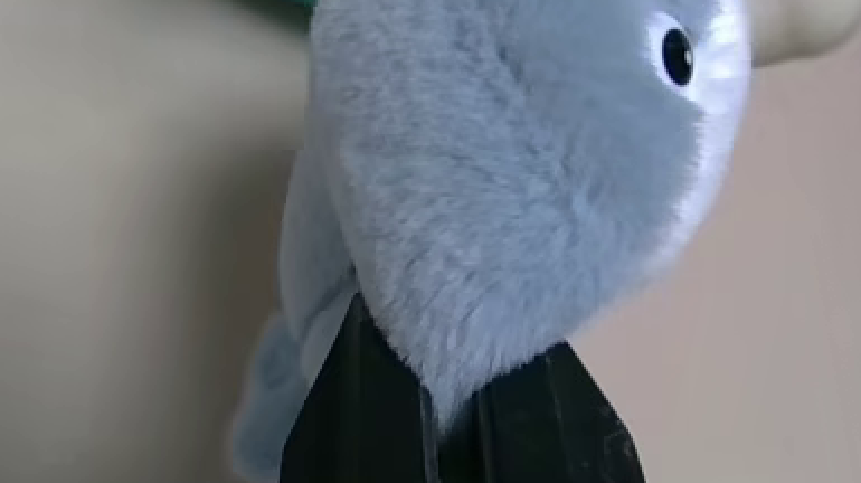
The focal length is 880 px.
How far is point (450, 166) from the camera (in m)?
0.09
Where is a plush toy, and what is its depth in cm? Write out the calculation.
Pixel: (542, 45)
Endpoints: (312, 31), (639, 284)
Apparent size = √((639 − 312)² + (284 − 31)²) = 413 px
True size ≈ 4.6 cm
Depth = focal length × true size ÷ apparent size = 880 × 4.6 ÷ 413 = 9.8 cm
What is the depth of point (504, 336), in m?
0.09
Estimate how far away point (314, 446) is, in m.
0.09
